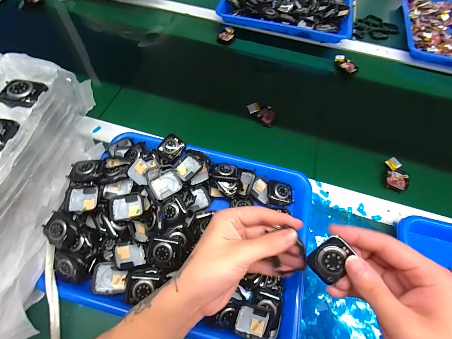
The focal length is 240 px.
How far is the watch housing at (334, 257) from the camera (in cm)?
21.6
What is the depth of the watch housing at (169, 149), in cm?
38.3
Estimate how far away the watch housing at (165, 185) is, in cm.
35.1
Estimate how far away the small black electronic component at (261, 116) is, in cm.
47.1
